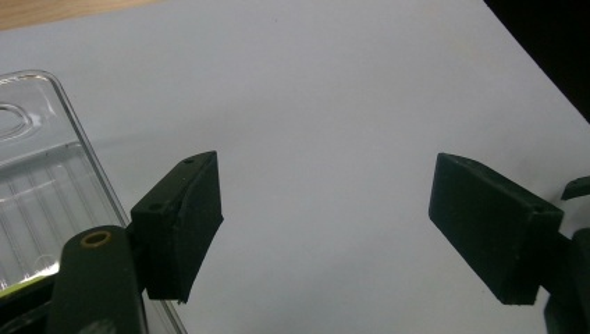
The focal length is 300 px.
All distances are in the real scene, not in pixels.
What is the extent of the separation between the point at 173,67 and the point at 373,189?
0.677ft

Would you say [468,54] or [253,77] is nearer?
[253,77]

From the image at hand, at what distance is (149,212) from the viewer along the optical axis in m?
0.07

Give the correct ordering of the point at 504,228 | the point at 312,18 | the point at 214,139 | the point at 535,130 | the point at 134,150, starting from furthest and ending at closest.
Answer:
the point at 535,130 → the point at 312,18 → the point at 214,139 → the point at 134,150 → the point at 504,228

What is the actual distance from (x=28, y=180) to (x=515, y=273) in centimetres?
25.8

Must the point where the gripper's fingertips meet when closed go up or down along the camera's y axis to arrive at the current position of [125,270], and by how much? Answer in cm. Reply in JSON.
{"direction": "down", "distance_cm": 1.7}

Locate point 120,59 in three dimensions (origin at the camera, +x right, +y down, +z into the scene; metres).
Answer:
(-0.142, -0.088, 0.244)

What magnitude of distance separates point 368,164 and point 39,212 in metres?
0.25

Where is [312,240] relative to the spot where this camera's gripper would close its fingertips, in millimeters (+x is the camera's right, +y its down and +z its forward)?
(4, 56, 130)

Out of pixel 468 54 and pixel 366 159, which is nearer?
pixel 366 159

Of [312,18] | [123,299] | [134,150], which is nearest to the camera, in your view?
[123,299]

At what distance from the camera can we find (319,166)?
10.54 inches

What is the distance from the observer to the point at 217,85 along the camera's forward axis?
10.39 inches

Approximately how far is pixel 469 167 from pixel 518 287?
0.03 meters

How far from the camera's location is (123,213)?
0.20 meters

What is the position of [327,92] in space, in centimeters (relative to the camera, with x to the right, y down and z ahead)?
(3.2, -7.5, 30.1)

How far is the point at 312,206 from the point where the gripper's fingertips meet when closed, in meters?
0.14

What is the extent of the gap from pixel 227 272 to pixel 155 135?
0.12 m

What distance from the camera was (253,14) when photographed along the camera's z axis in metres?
0.31

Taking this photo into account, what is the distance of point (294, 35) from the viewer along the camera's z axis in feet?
1.03

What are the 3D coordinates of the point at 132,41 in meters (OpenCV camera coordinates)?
(-0.137, -0.107, 0.253)

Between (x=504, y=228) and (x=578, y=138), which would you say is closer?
(x=504, y=228)

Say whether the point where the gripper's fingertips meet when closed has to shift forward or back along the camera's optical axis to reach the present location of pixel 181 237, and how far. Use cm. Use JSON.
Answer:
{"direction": "back", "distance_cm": 4.2}

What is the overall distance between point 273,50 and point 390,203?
0.19 m

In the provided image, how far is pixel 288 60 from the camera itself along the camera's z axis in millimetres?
300

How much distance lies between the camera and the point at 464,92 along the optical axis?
0.37 m

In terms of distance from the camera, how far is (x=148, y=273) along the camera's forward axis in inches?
2.72
